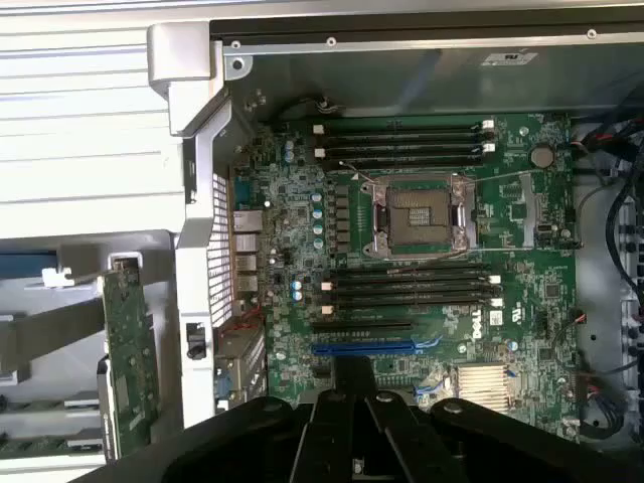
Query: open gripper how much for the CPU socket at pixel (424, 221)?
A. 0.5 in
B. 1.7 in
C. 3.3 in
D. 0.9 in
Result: C
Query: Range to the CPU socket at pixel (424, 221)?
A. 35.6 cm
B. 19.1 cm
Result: A
